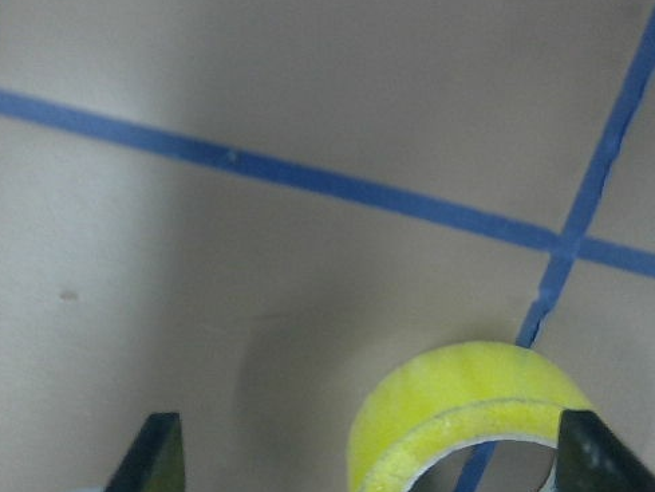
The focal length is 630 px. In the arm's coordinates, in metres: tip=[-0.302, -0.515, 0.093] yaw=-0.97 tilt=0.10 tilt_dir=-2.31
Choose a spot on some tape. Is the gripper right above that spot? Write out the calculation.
Tape: at (456, 397)
Going straight down, the gripper lands at: (350, 300)
Gap right in the picture ≈ 0.036 m
Gap up in the picture ≈ -0.025 m
Picture right, in the arm's axes = (cos(yaw), sin(yaw)) = (cos(-0.97), sin(-0.97)) = (0.565, -0.825)
Picture up, in the arm's axes = (-sin(yaw), cos(yaw)) = (0.825, 0.565)
Move = gap right × picture right + gap up × picture up = 0.036 × (0.565, -0.825) + (-0.025) × (0.825, 0.565) = (0.000, -0.044) m
Target = tip + move = (-0.302, -0.515) + (0.000, -0.044) = (-0.302, -0.559) m
Distance to move = √(0.000² + (-0.044)²) = 0.044 m
Lined up (within 0.02 m)? 0.044 ≥ 0.02, so no
